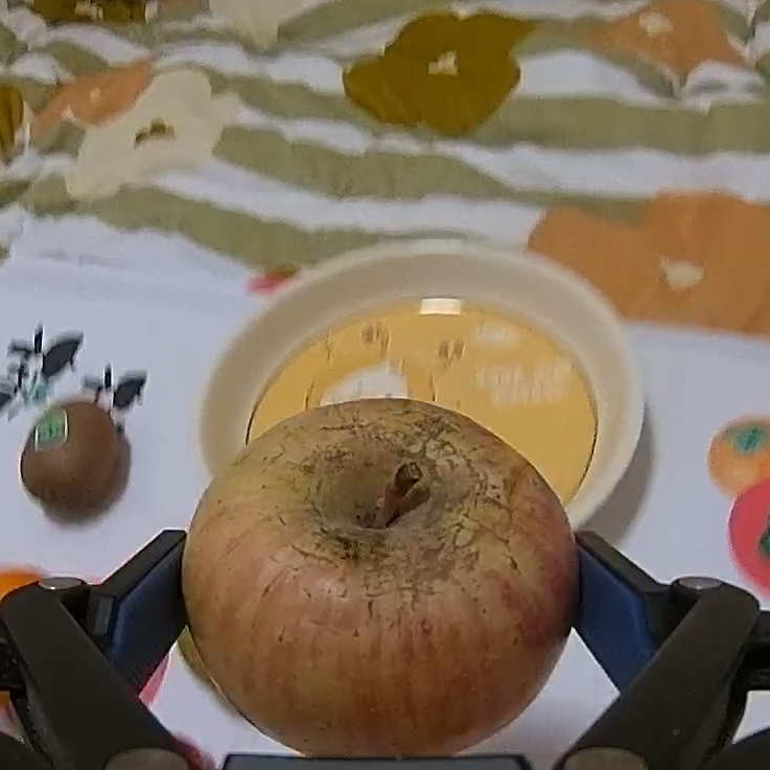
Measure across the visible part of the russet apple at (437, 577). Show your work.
Real size ~ 6.3 cm
Edges: (182, 577), (578, 577)
Size in the image = 578 - 182 = 396 px
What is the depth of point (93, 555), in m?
0.344
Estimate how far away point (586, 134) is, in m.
0.794
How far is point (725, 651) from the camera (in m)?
0.076
